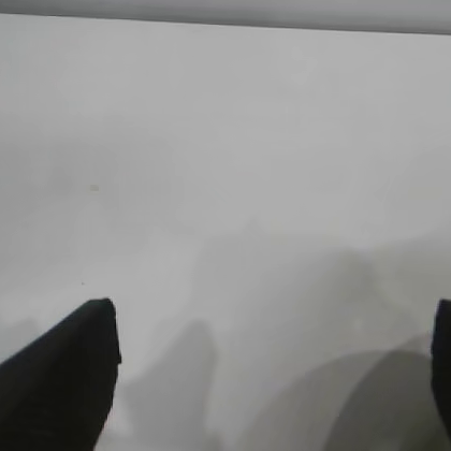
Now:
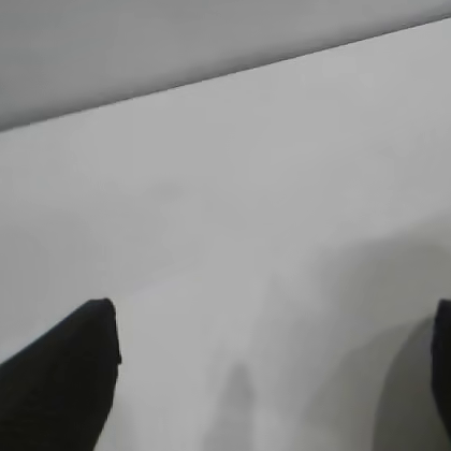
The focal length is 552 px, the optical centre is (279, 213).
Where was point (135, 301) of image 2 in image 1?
[79, 268]
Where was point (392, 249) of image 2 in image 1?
[370, 274]
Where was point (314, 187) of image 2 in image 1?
[303, 187]
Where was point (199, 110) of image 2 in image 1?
[197, 69]
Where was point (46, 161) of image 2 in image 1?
[7, 79]
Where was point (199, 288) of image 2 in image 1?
[156, 270]
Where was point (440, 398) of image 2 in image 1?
on the gripper
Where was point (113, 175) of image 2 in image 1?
[84, 116]
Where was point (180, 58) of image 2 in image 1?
[189, 7]
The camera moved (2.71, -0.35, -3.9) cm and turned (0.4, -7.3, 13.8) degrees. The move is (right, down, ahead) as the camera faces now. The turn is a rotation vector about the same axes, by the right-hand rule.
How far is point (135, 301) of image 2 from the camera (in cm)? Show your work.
In image 1: (79, 268)
Lens distortion: small
Corrected for the turn = (79, 268) rotated by (-0.4, 7.3, -13.8) degrees = (173, 306)
Parallax in x = 173 - 135 = 38 px
Pixels from centre = 173 - 279 = -106 px
Depth = (focal length * move right - pixels from centre * move ahead) / parallax = (552 * 2.71 - (-106) * (-3.9)) / 38 = (1495.92 - 413.4) / 38 = 1082.52 / 38 = 28.5 cm
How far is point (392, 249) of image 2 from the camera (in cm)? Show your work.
In image 1: (370, 274)
Lens distortion: small
Corrected for the turn = (370, 274) rotated by (-0.4, 7.3, -13.8) degrees = (457, 247)
Parallax in x = 457 - 392 = 65 px
Pixels from centre = 457 - 279 = 178 px
Depth = (focal length * move right - pixels from centre * move ahead) / parallax = (552 * 2.71 - 178 * (-3.9)) / 65 = (1495.92 - (-694.2)) / 65 = 2190.12 / 65 = 33.7 cm
